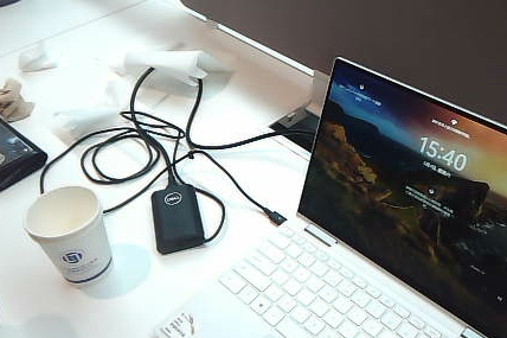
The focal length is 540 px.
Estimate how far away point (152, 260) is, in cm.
61.3
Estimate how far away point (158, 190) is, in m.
0.671
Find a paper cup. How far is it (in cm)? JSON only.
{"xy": [70, 231], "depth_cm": 52.6}
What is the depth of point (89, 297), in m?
0.578
